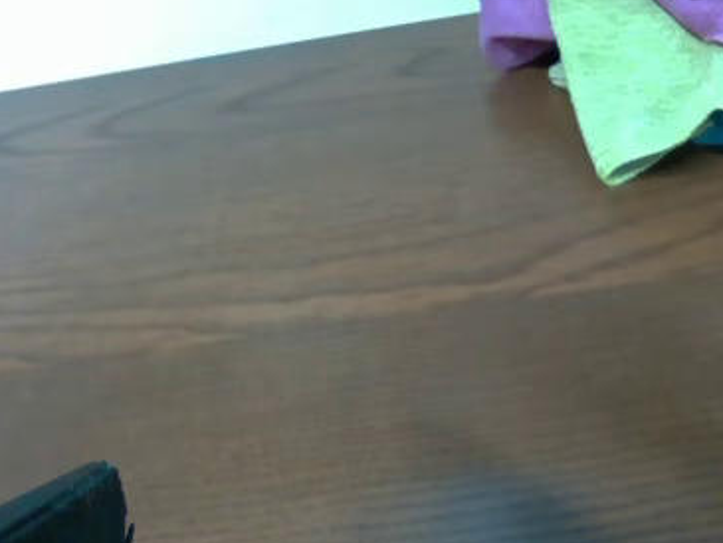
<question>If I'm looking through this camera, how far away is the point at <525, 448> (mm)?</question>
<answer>roughly 239 mm</answer>
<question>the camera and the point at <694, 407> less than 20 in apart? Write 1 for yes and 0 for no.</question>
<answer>1</answer>
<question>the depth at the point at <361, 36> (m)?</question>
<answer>roughly 0.565 m</answer>
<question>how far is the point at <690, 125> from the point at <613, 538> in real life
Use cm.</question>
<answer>roughly 20.0 cm</answer>
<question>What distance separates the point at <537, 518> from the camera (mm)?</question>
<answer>roughly 218 mm</answer>
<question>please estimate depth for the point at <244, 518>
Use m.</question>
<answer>roughly 0.245 m</answer>
